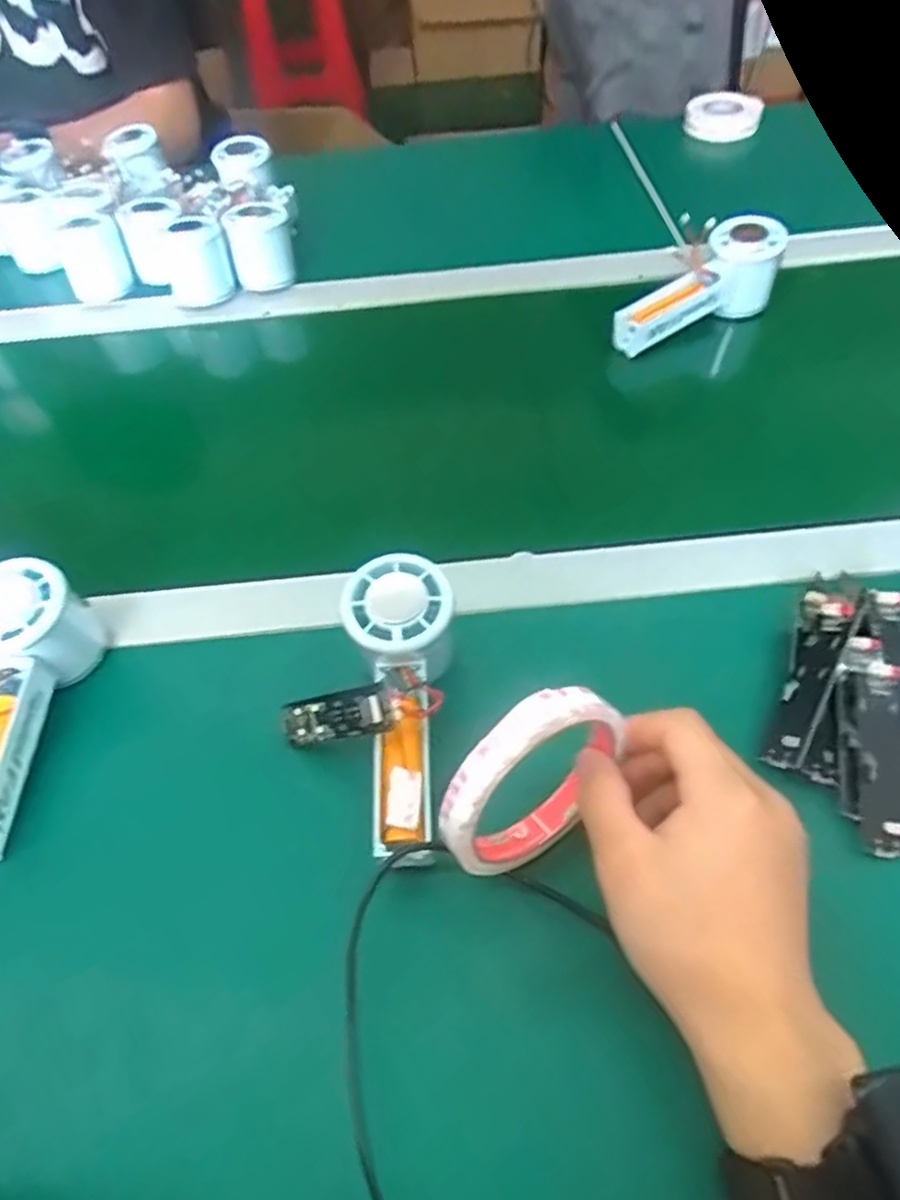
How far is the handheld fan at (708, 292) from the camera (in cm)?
57.8
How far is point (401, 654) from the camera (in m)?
0.325
